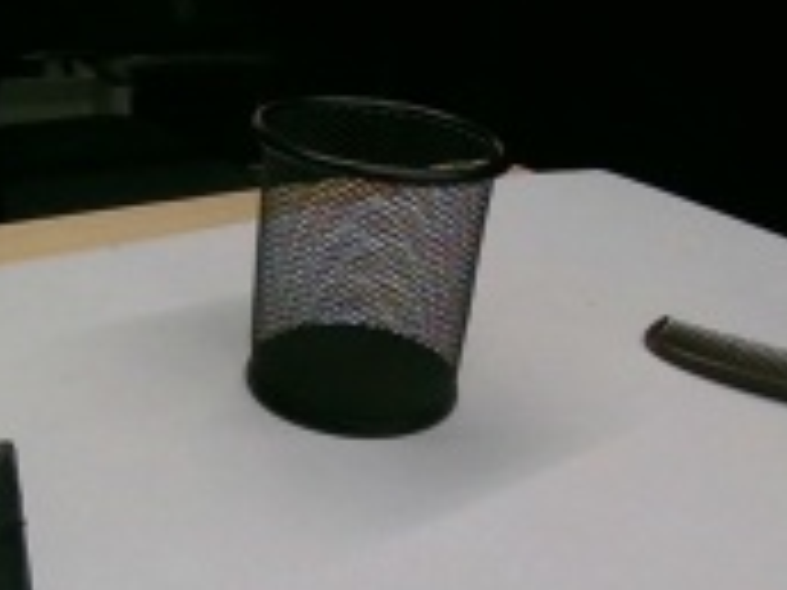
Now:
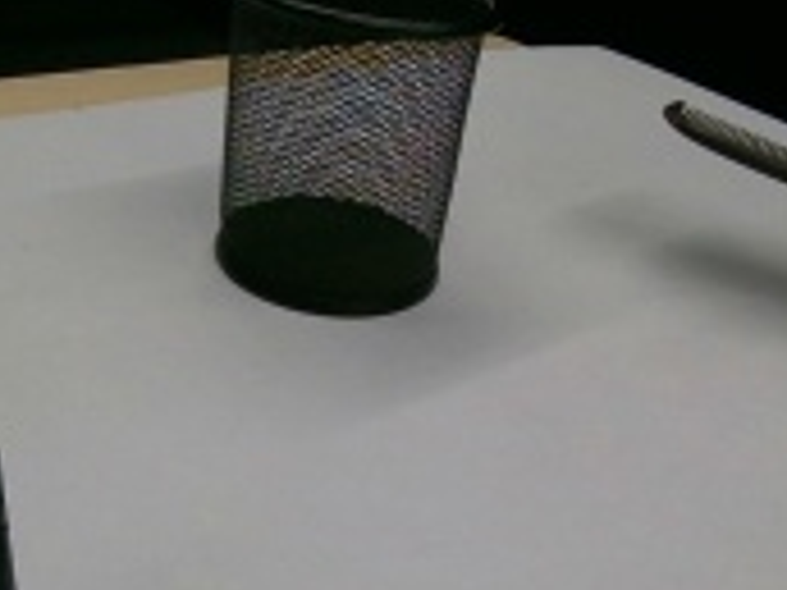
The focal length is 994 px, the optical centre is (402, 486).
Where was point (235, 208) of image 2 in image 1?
[264, 336]
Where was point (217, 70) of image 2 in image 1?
[245, 207]
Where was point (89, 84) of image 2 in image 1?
[121, 221]
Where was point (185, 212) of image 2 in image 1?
[216, 341]
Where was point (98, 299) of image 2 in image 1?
[136, 427]
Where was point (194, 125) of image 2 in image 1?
[225, 260]
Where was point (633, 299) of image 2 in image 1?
[646, 412]
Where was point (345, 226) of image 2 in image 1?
[370, 353]
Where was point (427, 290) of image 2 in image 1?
[448, 409]
